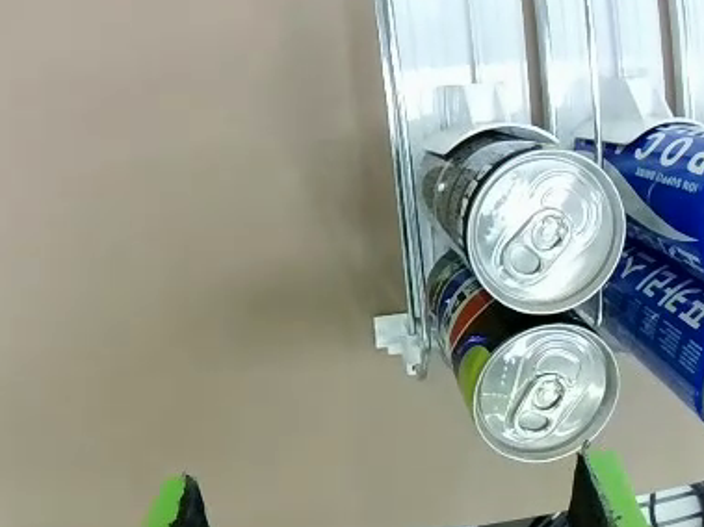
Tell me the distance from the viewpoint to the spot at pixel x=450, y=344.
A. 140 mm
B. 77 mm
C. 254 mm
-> C
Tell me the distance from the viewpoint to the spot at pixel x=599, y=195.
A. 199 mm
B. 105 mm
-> A
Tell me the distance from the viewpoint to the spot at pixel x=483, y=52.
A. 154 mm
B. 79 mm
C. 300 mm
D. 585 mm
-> C
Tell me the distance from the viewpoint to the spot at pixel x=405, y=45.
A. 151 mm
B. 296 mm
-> B
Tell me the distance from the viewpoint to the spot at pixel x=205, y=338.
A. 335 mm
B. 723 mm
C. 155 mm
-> A
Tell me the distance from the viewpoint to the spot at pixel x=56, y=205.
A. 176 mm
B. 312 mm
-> B
